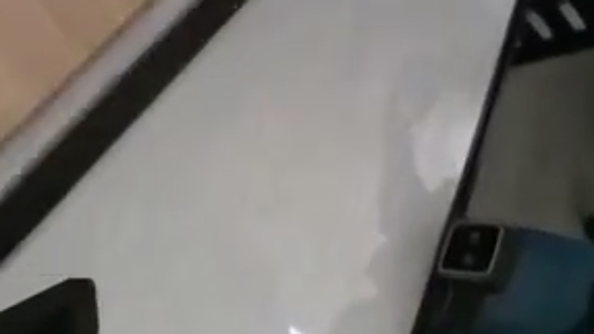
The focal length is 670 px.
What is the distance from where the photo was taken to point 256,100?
0.414m

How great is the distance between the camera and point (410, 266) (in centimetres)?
48.7

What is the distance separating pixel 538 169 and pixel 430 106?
1494mm

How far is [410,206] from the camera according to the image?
494mm

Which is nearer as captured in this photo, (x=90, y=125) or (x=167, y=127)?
(x=90, y=125)

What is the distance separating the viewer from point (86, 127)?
156 mm

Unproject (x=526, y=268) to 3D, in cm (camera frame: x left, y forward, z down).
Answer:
(-28.1, 82.9, 12.5)

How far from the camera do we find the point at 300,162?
431 millimetres

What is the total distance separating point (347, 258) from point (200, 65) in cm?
16.1

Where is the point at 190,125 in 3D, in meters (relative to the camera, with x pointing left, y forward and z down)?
(0.061, 0.382, -0.023)

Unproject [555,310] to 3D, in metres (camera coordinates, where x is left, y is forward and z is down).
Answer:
(-0.316, 0.825, 0.176)

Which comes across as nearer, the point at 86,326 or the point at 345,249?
the point at 86,326

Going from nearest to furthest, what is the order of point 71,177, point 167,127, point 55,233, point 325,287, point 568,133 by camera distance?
point 71,177 < point 55,233 < point 167,127 < point 325,287 < point 568,133

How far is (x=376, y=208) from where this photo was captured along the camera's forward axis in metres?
0.471

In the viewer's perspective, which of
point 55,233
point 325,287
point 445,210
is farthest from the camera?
point 445,210

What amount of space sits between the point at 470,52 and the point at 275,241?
25.7 centimetres

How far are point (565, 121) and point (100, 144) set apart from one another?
80.60 inches

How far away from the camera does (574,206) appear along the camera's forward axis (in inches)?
78.64

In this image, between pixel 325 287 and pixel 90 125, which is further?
pixel 325 287

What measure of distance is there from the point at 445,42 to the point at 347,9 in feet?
0.352

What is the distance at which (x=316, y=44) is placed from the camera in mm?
451

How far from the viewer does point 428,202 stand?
0.508 m
